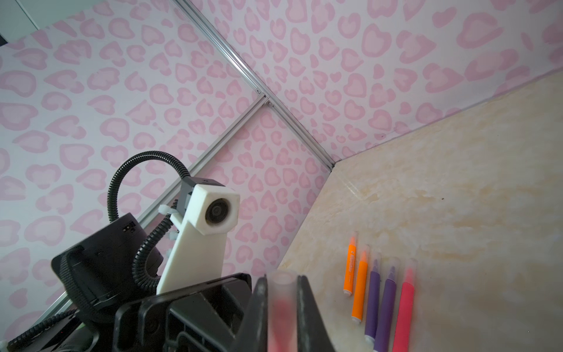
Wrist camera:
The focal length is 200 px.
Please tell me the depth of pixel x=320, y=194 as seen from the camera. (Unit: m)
0.736 m
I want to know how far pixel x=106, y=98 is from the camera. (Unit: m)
0.589 m
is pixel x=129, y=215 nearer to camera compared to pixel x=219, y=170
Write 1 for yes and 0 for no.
1
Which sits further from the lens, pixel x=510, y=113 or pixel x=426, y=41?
Pixel x=426, y=41
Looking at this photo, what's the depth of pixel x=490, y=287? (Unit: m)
0.227 m
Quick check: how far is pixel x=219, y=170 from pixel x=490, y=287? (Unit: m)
0.668 m
